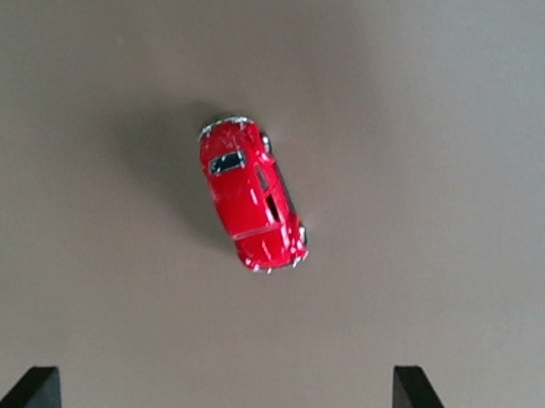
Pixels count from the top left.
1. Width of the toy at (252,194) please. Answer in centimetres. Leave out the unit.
4.6
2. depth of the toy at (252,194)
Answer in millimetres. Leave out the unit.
350
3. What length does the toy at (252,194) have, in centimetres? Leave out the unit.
10.6
